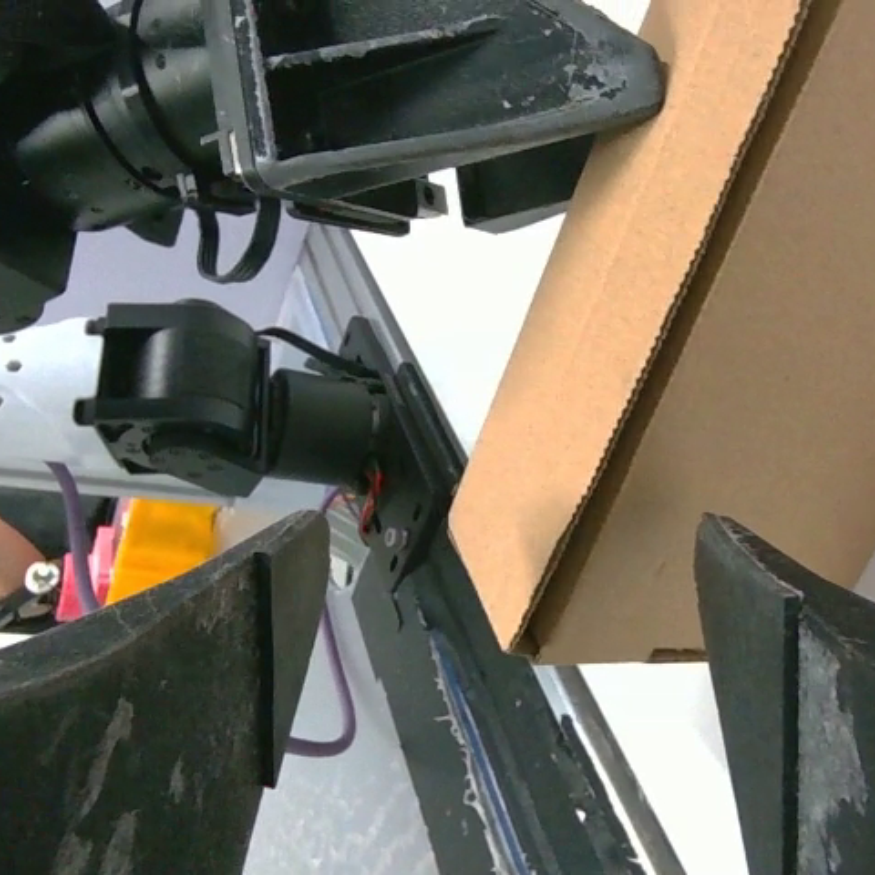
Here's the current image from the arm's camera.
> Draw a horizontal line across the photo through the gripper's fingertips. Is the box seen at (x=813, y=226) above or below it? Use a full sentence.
In the photo, the box seen at (x=813, y=226) is above the gripper's fingertips.
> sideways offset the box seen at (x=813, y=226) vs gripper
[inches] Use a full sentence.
The left/right gap between the gripper fingers and the box seen at (x=813, y=226) measures 2.2 inches to the right.
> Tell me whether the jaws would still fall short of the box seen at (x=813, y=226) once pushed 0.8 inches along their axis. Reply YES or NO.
YES.
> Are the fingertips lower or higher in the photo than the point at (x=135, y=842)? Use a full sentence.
The fingertips are higher in the photo.
